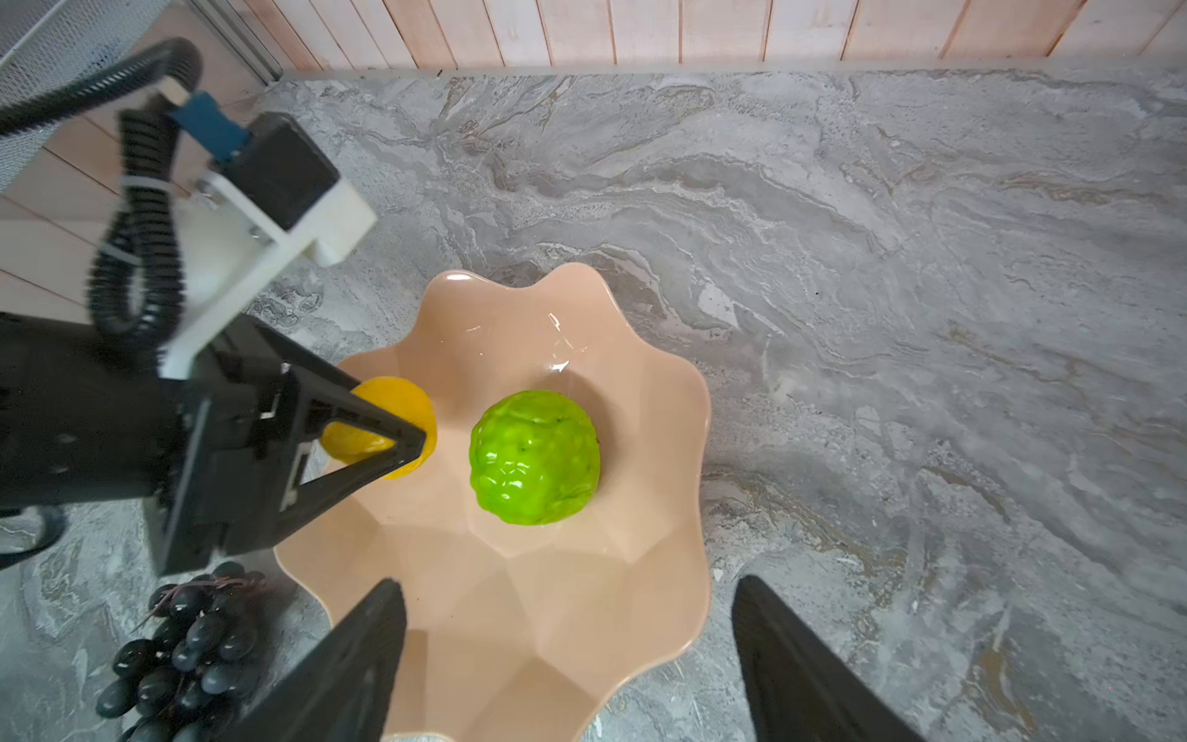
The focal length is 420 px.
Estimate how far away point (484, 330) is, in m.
0.285
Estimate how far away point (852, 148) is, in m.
0.307
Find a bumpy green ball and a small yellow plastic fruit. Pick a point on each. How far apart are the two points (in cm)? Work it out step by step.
Bumpy green ball: pixel (533, 439), depth ≈ 20.7 cm
Small yellow plastic fruit: pixel (389, 392), depth ≈ 22.0 cm
Gap in the image plane ≈ 7.9 cm
Depth gap = 22.0 - 20.7 = 1.3 cm
Total distance = √(gap in the image plane² + depth gap²) = √(7.9² + 1.3²) = 8.0 cm
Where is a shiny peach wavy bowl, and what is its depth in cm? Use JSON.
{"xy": [546, 611], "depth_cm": 23.4}
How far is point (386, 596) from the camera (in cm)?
8.8
